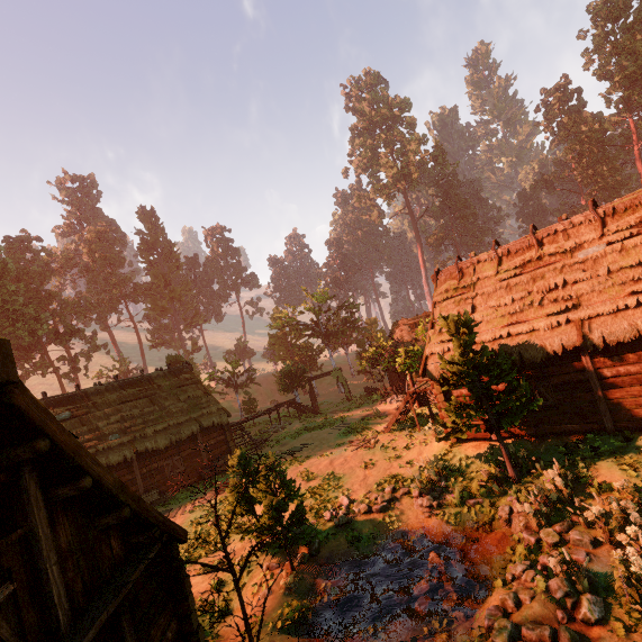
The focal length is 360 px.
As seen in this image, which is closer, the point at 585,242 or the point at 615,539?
the point at 615,539

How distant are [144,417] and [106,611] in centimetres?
1922

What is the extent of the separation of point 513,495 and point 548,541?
240 cm

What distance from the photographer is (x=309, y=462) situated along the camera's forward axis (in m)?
19.8

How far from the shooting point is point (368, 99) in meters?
68.3

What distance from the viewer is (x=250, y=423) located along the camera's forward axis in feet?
127

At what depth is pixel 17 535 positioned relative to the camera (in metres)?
4.86

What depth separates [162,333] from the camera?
6465 cm

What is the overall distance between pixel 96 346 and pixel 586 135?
81.4 metres

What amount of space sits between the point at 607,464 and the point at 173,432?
71.0 ft

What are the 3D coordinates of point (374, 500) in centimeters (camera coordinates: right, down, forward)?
(218, 724, 1424)

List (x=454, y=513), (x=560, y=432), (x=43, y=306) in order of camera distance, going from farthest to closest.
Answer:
(x=43, y=306) > (x=560, y=432) > (x=454, y=513)

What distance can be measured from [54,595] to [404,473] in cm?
1312

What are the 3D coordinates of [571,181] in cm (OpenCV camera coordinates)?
(4387, -2428, 6231)

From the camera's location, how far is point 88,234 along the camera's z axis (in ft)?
193

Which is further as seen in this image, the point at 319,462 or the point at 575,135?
the point at 575,135

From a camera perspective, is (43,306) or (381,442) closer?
(381,442)

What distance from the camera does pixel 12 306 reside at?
40360mm

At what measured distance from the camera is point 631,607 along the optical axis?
6.75 meters

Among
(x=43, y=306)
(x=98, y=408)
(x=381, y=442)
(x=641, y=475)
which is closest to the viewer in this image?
(x=641, y=475)

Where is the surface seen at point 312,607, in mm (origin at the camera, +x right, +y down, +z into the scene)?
(-244, 8154, 10054)

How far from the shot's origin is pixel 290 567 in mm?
11236

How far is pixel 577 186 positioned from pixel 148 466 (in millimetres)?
78382
